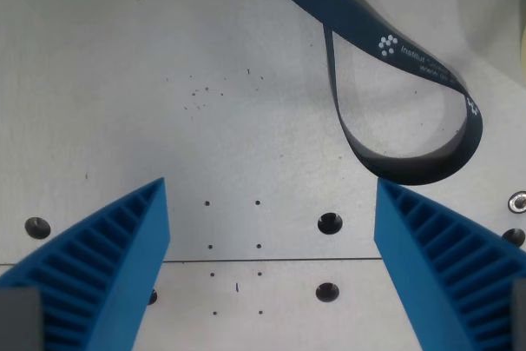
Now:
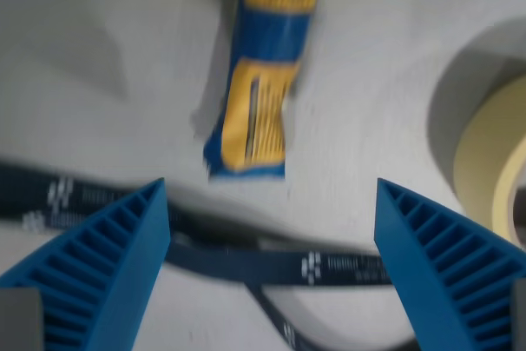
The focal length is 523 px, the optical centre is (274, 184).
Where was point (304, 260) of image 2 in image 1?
[384, 37]
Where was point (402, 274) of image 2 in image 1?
on the gripper
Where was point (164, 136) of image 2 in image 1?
out of view
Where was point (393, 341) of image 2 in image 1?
[408, 155]
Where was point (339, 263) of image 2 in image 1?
[409, 54]
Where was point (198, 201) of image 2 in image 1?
out of view
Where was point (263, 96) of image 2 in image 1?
out of view
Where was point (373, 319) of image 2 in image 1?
[402, 128]
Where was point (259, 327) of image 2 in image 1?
[308, 93]
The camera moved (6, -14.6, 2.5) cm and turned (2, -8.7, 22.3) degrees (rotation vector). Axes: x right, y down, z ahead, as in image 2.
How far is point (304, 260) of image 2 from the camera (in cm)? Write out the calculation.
In image 1: (384, 37)
Lens distortion: small
Corrected for the turn = (384, 37) rotated by (-2, 8.7, -22.3) degrees = (403, 4)
Parallax in y = 4 - 260 = -256 px
Pixels from centre = 4 - 184 = -180 px
Depth = (focal length * move down - pixels from centre * move ahead) / parallax = (523 * (-14.6) - (-180) * 2.5) / (-256) = (-7635.8 - (-450)) / (-256) = -7185.8 / (-256) = 28.1 cm
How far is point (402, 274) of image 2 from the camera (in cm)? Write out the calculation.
In image 1: it moves with the camera, so can't triangulate
Depth ≈ 13.2 cm
